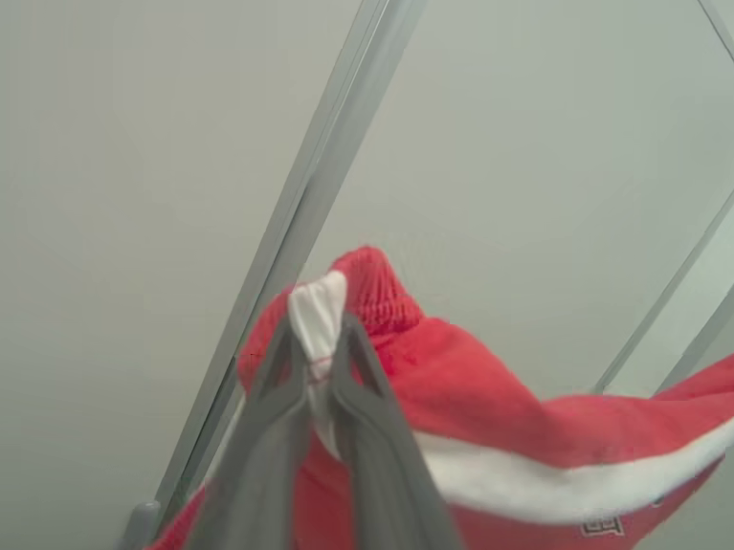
**What is the distance between the camera and pixel 510,337? Measure in centimeters. Tell me briefly.**
The estimated depth of pixel 510,337 from the camera is 84.6 centimetres.

**What is the distance between the camera and pixel 350,23? Measure in centimeters. Tell me briefly.**
The estimated depth of pixel 350,23 from the camera is 51.5 centimetres.

**What is the distance between the camera and pixel 144,424? Measure in centimeters. Tell me briefly.**
The estimated depth of pixel 144,424 from the camera is 59.3 centimetres.

**What is the distance between the camera and pixel 142,176? Measure in centimeters. Tell me briefly.**
The estimated depth of pixel 142,176 from the camera is 45.5 centimetres.

**What is the distance between the camera and pixel 15,311? Measure in centimeters. Tell me briefly.**
The estimated depth of pixel 15,311 from the camera is 43.4 centimetres.

**What is the distance between the camera and pixel 33,241? Measure in centimeters. Tell me briefly.**
The estimated depth of pixel 33,241 from the camera is 41.8 centimetres.

**What's the as-the-crow-flies distance from pixel 142,176 to pixel 144,424? Measure in centimeters. Tell me briefly.**
The 3D distance between pixel 142,176 and pixel 144,424 comes to 33.5 centimetres.

**how far away is pixel 215,338 from the camera in this shot
Measure in centimeters. Tell me briefly.**
The distance between the lens and pixel 215,338 is 60.7 centimetres.

